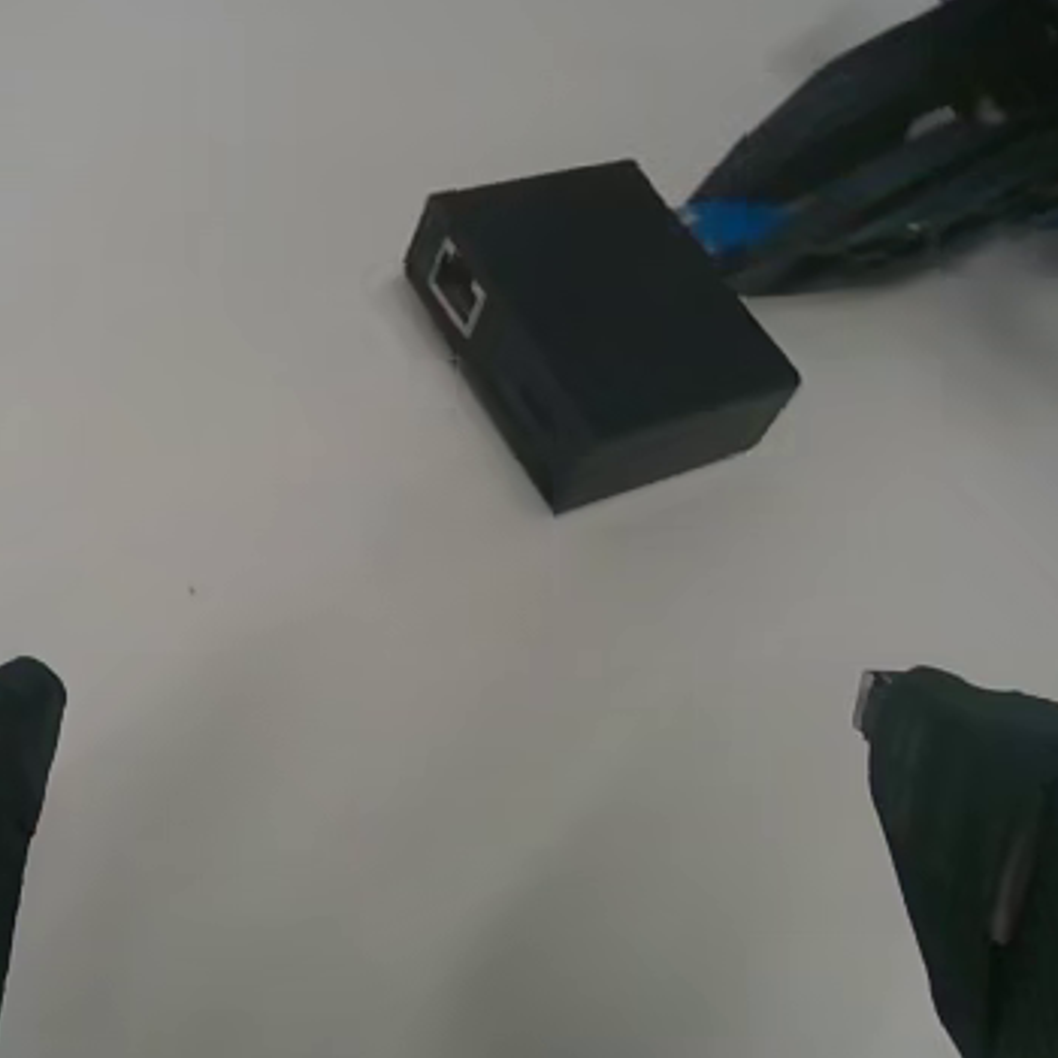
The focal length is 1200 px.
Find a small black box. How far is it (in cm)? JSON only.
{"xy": [624, 373], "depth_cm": 19.2}
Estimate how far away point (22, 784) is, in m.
0.094
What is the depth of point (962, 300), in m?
0.240
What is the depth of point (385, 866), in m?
0.156
